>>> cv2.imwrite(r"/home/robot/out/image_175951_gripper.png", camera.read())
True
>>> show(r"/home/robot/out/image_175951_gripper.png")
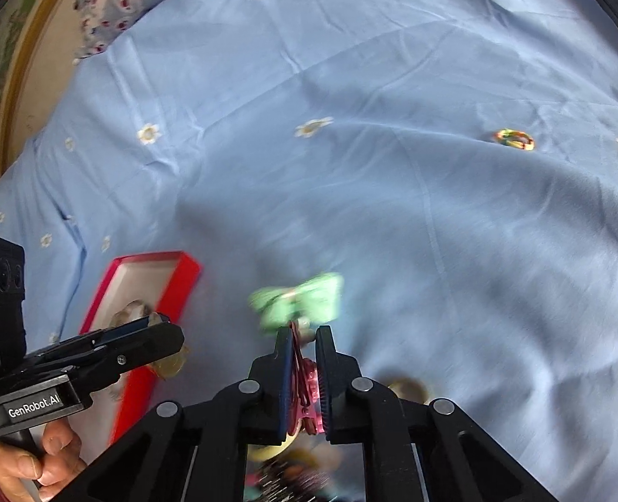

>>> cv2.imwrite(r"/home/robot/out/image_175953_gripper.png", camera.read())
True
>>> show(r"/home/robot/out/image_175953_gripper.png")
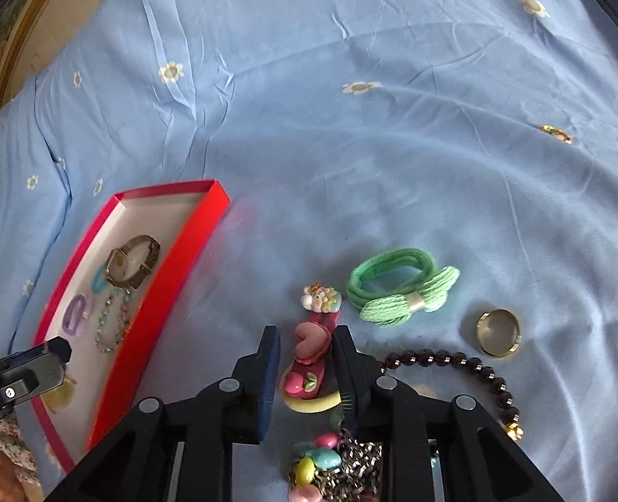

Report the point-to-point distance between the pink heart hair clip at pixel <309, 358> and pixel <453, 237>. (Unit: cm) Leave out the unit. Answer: 9.7
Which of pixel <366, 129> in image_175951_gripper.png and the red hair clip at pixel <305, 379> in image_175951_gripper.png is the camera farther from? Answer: pixel <366, 129> in image_175951_gripper.png
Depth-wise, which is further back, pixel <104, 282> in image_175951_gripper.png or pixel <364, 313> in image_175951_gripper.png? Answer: pixel <104, 282> in image_175951_gripper.png
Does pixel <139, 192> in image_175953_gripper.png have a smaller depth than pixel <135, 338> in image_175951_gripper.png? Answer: no
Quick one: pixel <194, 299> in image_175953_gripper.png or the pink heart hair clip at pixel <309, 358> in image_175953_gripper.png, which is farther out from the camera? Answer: pixel <194, 299> in image_175953_gripper.png
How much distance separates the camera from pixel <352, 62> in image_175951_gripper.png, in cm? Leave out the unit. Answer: 27.1
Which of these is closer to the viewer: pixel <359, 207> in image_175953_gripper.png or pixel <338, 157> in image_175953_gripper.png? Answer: pixel <359, 207> in image_175953_gripper.png
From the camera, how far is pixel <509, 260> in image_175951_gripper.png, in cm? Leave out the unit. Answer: 10.0
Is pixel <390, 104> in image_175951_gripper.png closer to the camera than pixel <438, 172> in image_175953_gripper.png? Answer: no
